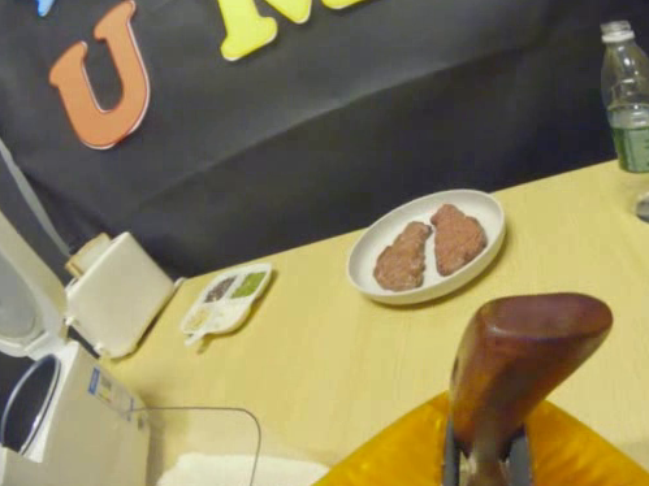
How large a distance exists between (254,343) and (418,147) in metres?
0.402

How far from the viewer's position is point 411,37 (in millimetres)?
539

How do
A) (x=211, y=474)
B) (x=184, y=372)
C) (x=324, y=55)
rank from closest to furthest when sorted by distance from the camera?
(x=211, y=474) → (x=184, y=372) → (x=324, y=55)

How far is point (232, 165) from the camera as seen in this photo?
75.0cm

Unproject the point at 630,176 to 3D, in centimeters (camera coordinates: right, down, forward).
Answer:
(27.9, -7.3, 30.8)

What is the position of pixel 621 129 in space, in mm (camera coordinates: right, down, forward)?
(253, -118, 287)

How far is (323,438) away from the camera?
0.318 m

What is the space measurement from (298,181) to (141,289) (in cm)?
37.6

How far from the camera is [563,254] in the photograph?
1.128 ft

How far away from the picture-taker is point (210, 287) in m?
0.707

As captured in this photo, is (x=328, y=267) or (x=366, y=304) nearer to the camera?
(x=366, y=304)

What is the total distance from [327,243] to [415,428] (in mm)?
537

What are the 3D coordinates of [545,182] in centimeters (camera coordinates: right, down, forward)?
(27.6, -8.9, 47.1)

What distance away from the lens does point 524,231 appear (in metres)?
0.409

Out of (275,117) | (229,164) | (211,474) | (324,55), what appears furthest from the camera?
(229,164)

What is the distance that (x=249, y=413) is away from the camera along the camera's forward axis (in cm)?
39.8

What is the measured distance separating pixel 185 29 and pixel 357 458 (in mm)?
797

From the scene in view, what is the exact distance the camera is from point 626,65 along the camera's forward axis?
25.7cm

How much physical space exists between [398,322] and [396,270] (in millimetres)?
79

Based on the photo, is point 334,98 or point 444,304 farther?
point 334,98

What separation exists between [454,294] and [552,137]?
0.353 m

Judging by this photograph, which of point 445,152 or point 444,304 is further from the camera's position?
point 445,152

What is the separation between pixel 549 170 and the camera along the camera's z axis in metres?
0.569
